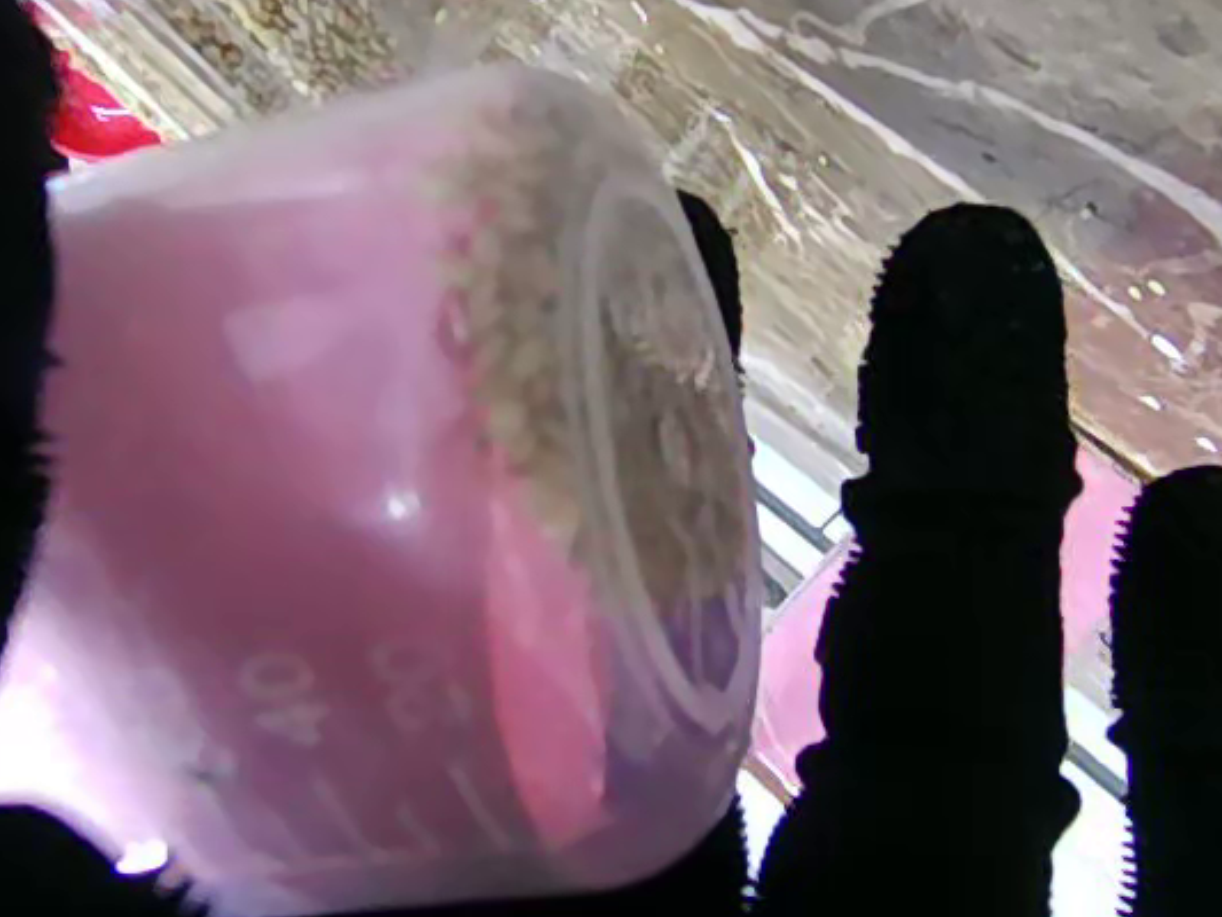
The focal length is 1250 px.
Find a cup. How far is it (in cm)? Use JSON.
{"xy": [393, 498], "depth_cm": 8.1}
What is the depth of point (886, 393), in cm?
12.4
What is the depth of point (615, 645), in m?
0.09
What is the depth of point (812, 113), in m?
0.25
